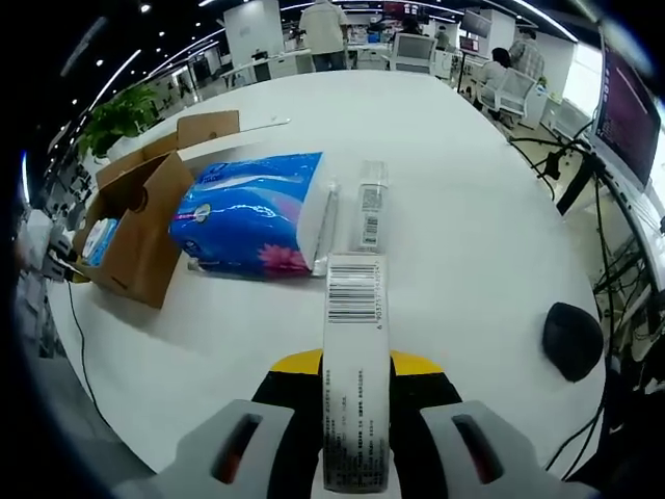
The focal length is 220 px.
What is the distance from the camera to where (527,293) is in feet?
0.512

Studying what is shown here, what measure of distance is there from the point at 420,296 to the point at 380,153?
20.2 centimetres

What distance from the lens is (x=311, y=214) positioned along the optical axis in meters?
0.161

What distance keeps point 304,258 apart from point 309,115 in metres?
0.349

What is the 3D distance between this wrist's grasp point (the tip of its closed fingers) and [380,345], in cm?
4.4

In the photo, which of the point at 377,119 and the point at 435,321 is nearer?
the point at 435,321

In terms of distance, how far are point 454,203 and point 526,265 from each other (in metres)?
0.105

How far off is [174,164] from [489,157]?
0.434 metres

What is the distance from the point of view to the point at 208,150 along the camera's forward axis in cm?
33.5

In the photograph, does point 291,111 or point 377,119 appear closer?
point 377,119

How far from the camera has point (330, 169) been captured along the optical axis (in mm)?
255

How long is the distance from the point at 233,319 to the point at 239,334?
15 mm

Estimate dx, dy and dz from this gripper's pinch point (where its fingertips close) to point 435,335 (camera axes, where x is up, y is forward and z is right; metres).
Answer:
(-0.005, 0.019, 0.053)

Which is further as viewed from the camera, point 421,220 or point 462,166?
point 462,166

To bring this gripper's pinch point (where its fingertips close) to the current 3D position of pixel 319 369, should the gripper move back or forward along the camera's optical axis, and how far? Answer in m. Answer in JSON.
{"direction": "back", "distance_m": 0.041}

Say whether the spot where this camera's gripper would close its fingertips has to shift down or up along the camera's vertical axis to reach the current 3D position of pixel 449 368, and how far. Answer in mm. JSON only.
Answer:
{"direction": "down", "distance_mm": 28}

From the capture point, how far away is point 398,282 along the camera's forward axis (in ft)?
0.565

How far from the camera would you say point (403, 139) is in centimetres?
29.5

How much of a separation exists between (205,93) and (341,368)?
580.9 centimetres

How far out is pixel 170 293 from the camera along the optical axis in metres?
0.172

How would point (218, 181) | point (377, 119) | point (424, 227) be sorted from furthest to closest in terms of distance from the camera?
1. point (377, 119)
2. point (424, 227)
3. point (218, 181)

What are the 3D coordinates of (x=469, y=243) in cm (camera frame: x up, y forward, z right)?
(1.0, 18.9, 11.5)

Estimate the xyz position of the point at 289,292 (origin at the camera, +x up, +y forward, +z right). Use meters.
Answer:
(-0.031, 0.171, -0.048)

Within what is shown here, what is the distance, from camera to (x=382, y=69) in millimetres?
1992

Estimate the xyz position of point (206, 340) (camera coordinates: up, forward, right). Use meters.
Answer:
(-0.074, 0.148, -0.122)

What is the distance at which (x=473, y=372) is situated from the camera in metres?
0.127

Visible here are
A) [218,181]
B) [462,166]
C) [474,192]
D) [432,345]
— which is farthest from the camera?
[462,166]
